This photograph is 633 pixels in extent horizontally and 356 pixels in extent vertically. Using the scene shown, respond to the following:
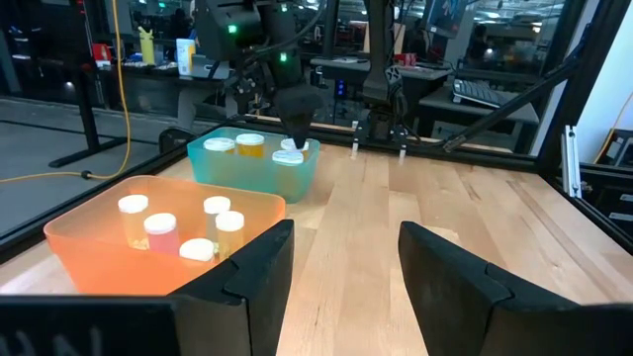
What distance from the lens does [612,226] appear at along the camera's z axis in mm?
488

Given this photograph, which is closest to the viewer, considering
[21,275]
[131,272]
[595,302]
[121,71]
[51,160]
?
[131,272]

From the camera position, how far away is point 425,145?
73.7 cm

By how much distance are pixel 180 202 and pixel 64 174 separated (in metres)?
2.730

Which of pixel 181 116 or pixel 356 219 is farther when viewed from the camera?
pixel 181 116

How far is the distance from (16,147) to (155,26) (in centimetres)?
165.7

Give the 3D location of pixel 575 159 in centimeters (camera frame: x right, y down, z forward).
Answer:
(50.6, -4.3, 62.6)

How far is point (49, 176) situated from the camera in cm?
239.0

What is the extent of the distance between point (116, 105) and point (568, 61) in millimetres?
4076

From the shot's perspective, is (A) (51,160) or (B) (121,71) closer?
(B) (121,71)

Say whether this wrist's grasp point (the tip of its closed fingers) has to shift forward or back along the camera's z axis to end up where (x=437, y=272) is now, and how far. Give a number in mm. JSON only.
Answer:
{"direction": "back", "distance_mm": 33}

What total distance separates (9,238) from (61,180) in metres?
2.583

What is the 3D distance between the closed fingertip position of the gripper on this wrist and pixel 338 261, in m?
0.265

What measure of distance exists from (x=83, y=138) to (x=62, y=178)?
1.008 metres

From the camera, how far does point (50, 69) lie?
2.530 metres

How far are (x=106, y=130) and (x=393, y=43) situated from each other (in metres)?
3.715

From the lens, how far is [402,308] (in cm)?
30.7

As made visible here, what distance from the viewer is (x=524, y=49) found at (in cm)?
325.9

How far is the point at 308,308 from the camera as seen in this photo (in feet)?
0.975

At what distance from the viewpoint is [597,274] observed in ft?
1.260

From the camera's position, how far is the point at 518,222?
488 mm

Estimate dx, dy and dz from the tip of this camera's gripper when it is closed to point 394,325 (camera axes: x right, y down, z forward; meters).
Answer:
(0.057, 0.111, 0.177)

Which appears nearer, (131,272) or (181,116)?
(131,272)

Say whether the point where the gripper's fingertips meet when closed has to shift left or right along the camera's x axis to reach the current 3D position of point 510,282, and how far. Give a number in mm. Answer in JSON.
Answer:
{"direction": "right", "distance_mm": 29}

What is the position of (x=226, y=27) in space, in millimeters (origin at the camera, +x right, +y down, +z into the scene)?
(-106, -174, 360)

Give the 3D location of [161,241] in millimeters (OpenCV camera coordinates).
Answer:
(-144, 55, 291)

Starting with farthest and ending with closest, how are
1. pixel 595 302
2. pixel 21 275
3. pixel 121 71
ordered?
pixel 121 71
pixel 595 302
pixel 21 275
